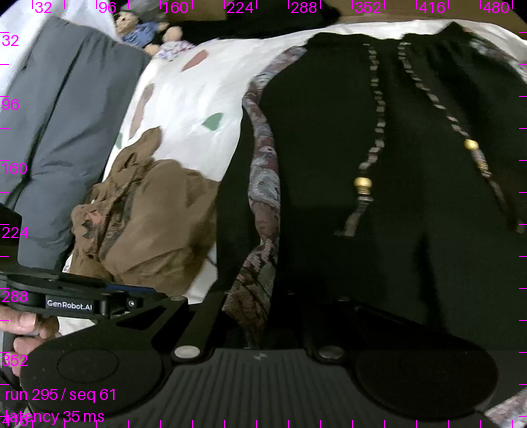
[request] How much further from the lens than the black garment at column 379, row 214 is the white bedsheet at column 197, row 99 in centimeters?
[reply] Approx. 27.1 cm.
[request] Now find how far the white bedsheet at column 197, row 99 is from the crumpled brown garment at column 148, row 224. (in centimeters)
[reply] Approx. 29.5 cm.
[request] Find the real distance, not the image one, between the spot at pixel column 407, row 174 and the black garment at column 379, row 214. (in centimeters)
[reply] Approx. 4.6 cm.
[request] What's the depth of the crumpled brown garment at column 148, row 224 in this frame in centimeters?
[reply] Approx. 29.5 cm.
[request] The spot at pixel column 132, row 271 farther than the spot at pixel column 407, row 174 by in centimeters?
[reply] Approx. 11.3 cm.
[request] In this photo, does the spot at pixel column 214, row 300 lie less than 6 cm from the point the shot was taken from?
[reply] No.
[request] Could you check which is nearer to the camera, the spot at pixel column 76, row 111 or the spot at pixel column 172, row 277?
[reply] The spot at pixel column 172, row 277.
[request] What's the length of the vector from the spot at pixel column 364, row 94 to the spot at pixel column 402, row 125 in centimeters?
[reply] Approx. 6.6 cm.
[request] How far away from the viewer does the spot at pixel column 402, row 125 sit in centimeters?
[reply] Approx. 19.4 cm.
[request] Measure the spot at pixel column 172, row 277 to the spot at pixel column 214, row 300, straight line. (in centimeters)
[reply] Approx. 21.4 cm.
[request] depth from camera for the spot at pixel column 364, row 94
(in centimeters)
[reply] Approx. 23.1 cm.
